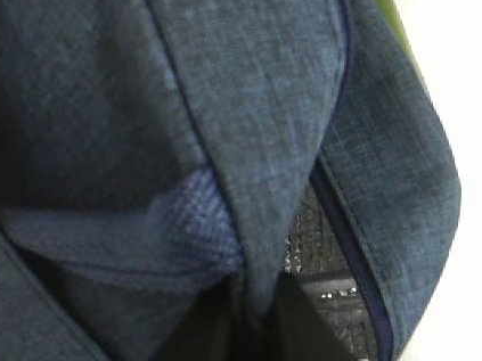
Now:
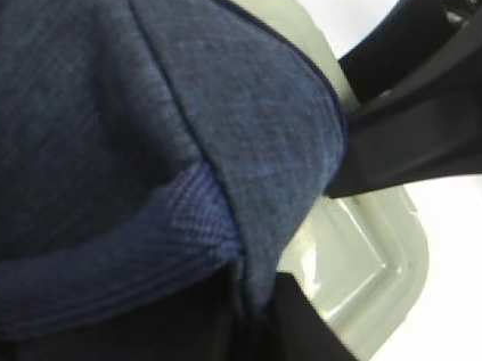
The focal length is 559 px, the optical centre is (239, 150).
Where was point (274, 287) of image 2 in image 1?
on the gripper
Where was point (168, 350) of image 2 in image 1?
on the gripper
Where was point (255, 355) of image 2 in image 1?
on the gripper
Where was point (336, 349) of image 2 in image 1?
on the gripper
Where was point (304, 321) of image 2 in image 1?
on the gripper
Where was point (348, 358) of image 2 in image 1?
on the gripper
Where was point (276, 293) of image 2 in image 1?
on the gripper
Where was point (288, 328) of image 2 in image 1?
on the gripper
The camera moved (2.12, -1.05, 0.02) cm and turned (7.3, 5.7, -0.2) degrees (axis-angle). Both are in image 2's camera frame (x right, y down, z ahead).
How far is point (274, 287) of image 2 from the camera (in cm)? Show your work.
Same point in image 1: it moves with the camera, so can't triangulate
Depth by eye ≈ 10.5 cm
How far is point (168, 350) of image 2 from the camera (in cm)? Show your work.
Same point in image 1: it moves with the camera, so can't triangulate
Depth by eye ≈ 8.5 cm
